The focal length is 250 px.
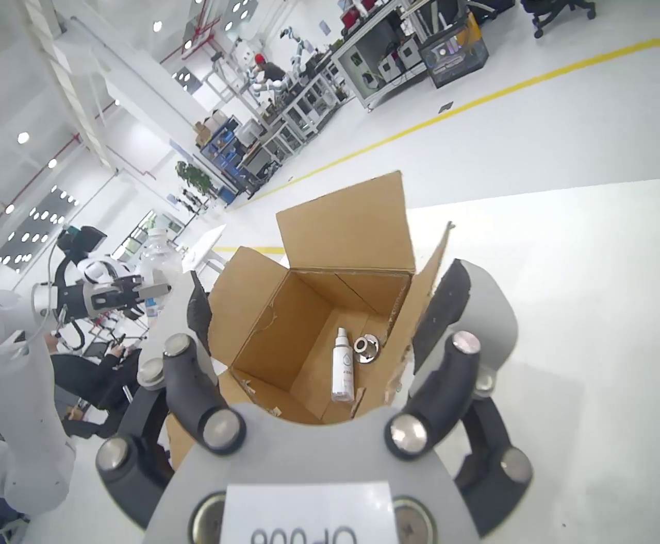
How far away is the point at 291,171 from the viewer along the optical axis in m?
4.549

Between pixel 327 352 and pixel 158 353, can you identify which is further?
pixel 327 352

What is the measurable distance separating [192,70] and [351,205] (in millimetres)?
7538

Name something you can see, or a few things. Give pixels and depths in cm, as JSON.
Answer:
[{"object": "box", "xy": [345, 232], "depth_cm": 36.4}]

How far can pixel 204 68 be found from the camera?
5.669 meters

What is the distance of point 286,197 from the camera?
12.466ft

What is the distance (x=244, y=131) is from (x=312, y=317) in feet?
16.254

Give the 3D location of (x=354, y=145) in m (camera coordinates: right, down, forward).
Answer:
(0.413, -1.490, 3.105)

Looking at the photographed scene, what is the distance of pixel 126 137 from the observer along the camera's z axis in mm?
5537

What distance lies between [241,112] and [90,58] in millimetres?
2459

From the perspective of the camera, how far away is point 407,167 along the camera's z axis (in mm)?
1972

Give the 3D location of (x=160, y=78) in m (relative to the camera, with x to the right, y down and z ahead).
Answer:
(-2.756, -3.175, 4.032)

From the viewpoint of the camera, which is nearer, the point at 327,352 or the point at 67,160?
the point at 327,352

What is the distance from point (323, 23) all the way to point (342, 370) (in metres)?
6.601

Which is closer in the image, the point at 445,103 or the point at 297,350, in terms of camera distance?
the point at 297,350

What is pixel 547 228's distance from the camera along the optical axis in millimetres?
362

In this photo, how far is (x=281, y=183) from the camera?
4.571 m

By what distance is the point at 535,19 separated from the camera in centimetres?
175.0
